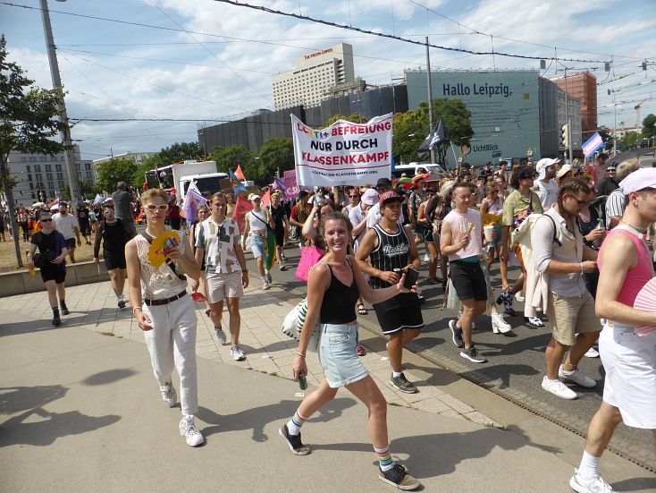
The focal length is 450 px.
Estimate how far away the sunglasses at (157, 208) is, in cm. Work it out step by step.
Edge pixels: (145, 207), (168, 207)
Actual size parallel to the image plane ~ 16.6 cm
Size in pixels = 168 - 145 = 23 px
Depth = focal length * actual size / size in pixels = 450 * 16.6 / 23 = 324.8 cm
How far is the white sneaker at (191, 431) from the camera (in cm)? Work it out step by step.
Edge pixels: (182, 416), (197, 447)
Actual size parallel to the image plane ~ 25.9 cm
Size in pixels = sqrt((197 - 182)**2 + (447 - 416)**2) = 34 px
Depth = focal length * actual size / size in pixels = 450 * 25.9 / 34 = 342.8 cm
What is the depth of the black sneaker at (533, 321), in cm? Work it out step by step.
Edge pixels: (524, 316), (544, 326)
Actual size parallel to the image plane ~ 25.3 cm
Size in pixels = sqrt((544 - 524)**2 + (326 - 316)**2) = 22 px
Depth = focal length * actual size / size in pixels = 450 * 25.3 / 22 = 517.5 cm
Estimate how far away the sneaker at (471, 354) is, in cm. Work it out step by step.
Edge pixels: (461, 348), (486, 361)
Actual size parallel to the image plane ~ 27.5 cm
Size in pixels = sqrt((486 - 461)**2 + (361 - 348)**2) = 28 px
Depth = focal length * actual size / size in pixels = 450 * 27.5 / 28 = 442.0 cm
